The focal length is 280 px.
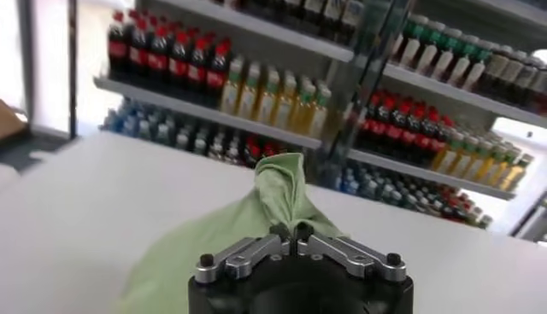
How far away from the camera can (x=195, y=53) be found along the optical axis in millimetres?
1013

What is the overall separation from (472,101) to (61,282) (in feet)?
4.494

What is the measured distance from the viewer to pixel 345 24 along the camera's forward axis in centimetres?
103.6

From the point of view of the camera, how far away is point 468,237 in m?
0.641

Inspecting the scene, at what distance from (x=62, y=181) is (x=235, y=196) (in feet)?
0.858

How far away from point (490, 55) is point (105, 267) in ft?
4.645

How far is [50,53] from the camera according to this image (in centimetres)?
155.2

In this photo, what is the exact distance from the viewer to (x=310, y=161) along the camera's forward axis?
1.217 m

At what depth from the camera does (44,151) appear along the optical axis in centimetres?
166.1

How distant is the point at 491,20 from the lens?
1223 mm

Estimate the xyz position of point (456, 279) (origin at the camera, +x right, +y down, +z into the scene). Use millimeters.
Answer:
(322, 207, 491)

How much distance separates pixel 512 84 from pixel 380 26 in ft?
2.250

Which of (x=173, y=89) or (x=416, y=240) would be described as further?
(x=173, y=89)

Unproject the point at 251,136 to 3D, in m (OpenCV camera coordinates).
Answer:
(-0.098, -0.114, 1.265)

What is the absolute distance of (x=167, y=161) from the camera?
53.7 centimetres

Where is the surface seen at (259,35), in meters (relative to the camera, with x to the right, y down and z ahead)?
(-0.065, -0.569, 1.268)

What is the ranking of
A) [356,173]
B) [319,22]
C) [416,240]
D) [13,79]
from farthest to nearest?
[13,79] > [356,173] > [319,22] > [416,240]

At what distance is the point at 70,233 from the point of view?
13.26 inches

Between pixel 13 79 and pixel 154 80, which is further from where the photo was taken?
pixel 13 79

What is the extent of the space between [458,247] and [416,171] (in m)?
0.689

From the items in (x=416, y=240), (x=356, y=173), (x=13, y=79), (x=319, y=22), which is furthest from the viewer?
(x=13, y=79)

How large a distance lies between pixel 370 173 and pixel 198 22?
3.471 feet

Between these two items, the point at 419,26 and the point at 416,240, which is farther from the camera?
the point at 419,26
